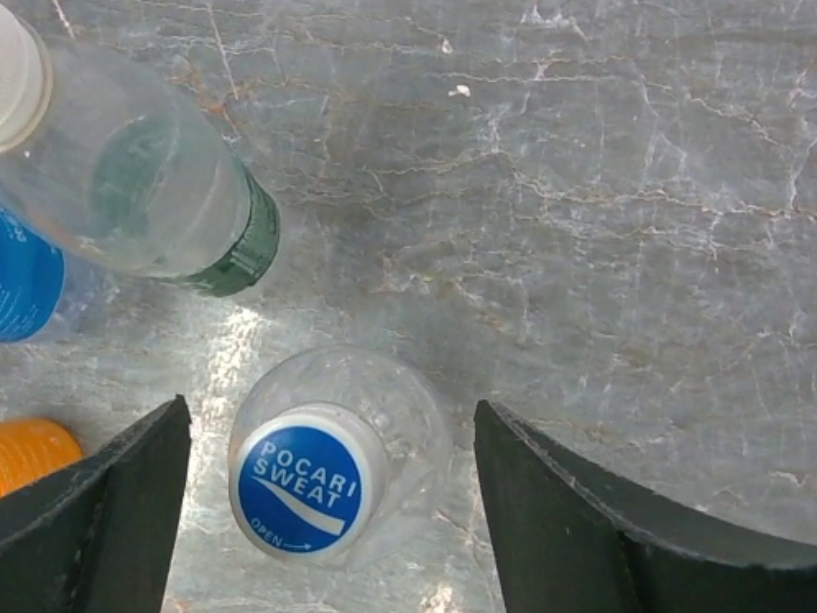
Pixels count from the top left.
Would cropping away the left half of this picture keep the bottle at x=86, y=145 in view? Answer: No.
Would a person facing the camera need to reach to their left to get the bottle at x=86, y=145? Answer: No.
